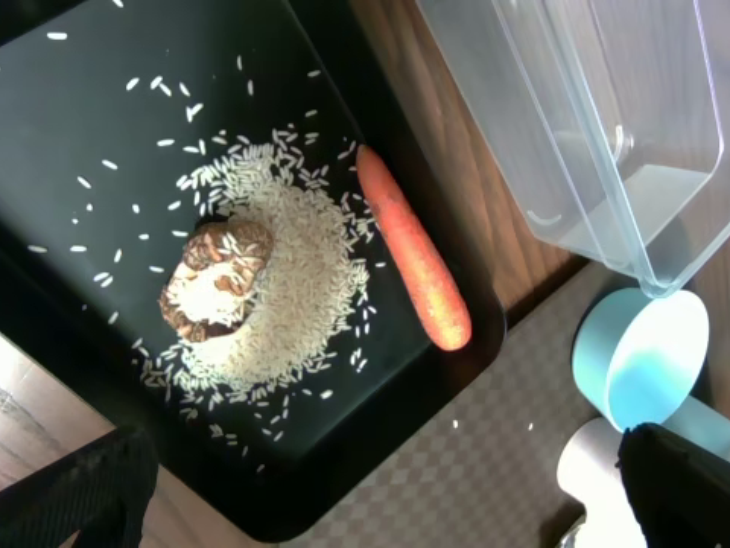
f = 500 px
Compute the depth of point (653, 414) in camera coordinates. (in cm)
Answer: 39.4 cm.
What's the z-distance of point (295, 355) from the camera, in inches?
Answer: 11.3 in.
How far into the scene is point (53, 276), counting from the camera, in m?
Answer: 0.226 m.
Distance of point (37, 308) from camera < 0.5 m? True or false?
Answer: True.
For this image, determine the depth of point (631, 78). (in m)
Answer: 0.319 m.
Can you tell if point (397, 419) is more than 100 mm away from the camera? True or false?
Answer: True.
